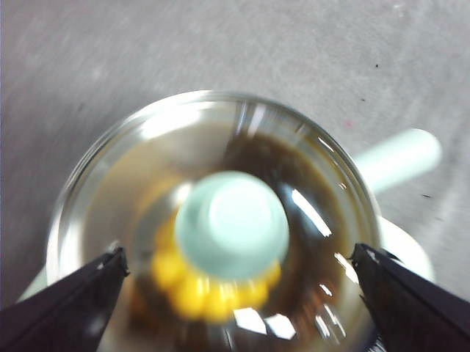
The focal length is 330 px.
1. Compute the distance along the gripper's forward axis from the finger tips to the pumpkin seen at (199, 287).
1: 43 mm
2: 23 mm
2: 23 mm
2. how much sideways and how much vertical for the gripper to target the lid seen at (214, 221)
Left 11 mm, up 12 mm.
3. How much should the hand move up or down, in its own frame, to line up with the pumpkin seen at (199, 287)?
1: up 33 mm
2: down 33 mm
2: down 33 mm
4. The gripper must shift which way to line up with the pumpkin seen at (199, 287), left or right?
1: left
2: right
1: left
